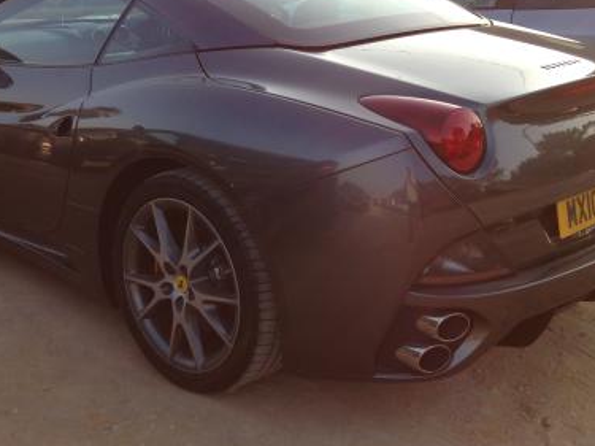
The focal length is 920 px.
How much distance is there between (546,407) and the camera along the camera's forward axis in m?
3.15

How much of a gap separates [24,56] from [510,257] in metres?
2.14

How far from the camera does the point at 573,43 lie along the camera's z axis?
3476mm

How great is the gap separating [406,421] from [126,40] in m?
1.67

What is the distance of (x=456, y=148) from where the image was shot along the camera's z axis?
2584 mm

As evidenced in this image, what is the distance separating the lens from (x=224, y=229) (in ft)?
9.40

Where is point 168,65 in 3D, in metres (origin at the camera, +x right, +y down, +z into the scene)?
(-0.44, -0.54, 3.13)

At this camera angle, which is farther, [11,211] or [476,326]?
[11,211]

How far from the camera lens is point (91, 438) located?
114 inches

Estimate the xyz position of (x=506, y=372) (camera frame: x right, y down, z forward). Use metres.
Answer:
(0.74, 0.53, 3.36)

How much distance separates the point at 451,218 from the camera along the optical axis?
2.59 m

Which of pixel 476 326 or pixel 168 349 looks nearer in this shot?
pixel 476 326

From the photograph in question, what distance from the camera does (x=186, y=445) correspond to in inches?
113

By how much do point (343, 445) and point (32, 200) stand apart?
5.08 ft

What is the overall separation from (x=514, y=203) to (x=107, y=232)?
148 cm

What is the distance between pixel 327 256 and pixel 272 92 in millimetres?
549

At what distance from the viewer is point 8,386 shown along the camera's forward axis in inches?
125

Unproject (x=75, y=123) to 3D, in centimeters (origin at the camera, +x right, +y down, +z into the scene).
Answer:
(-81, -37, 331)

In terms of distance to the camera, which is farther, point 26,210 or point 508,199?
point 26,210

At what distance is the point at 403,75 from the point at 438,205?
1.59 feet

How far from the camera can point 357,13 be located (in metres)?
3.43
